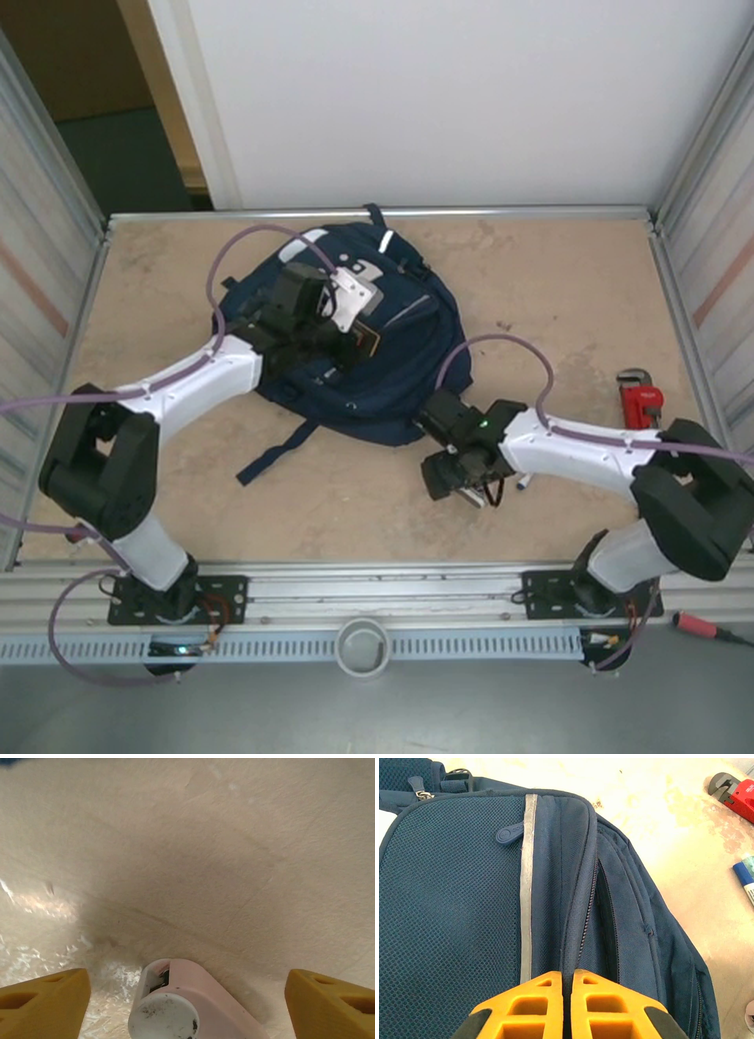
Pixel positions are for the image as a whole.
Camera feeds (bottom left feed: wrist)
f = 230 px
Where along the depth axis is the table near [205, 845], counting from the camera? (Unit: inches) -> 3.7 inches
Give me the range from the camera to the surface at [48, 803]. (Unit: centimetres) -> 8.8 centimetres
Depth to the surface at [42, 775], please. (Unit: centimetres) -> 8.6 centimetres
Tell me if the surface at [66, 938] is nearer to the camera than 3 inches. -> no
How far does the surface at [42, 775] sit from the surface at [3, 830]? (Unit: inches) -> 1.1 inches
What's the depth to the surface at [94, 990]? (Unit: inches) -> 4.3 inches
